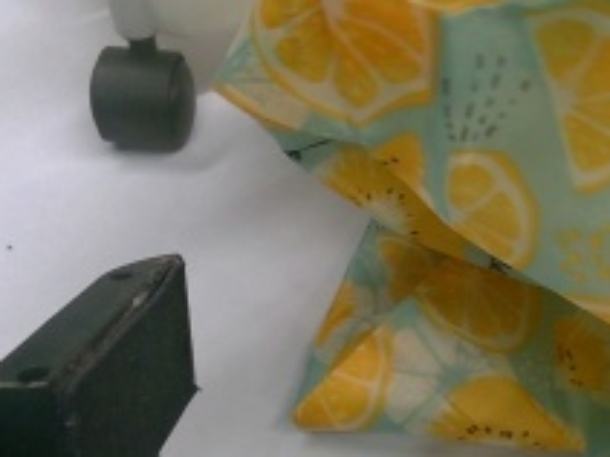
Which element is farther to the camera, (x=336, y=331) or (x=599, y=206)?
(x=336, y=331)

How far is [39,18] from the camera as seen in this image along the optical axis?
29.5cm

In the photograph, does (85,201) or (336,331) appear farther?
(85,201)

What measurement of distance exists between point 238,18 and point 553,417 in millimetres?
169

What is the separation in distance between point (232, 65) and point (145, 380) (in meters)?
0.089

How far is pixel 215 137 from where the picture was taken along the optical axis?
0.257 metres

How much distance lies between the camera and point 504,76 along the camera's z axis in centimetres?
12.0

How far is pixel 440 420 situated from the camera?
16.9 centimetres

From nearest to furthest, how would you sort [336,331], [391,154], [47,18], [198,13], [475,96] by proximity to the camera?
[475,96] < [391,154] < [336,331] < [198,13] < [47,18]

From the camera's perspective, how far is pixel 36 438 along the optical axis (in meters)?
0.066

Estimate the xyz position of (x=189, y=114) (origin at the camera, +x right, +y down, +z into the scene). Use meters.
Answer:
(-0.043, -0.043, 0.248)

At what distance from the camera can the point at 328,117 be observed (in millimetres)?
149

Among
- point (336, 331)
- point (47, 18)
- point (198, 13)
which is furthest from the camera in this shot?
point (47, 18)

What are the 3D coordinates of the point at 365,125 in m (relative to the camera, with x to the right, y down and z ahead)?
(0.014, -0.023, 0.144)

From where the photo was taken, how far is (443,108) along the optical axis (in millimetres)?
128

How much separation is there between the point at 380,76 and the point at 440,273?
0.076m

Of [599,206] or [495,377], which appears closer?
[599,206]

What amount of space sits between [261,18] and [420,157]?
47 mm

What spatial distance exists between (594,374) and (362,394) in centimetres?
6.8

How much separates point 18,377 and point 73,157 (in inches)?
7.67

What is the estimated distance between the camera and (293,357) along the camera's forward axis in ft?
0.664

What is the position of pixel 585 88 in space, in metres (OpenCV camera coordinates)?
(0.054, -0.027, 0.116)

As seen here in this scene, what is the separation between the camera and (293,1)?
0.138 m
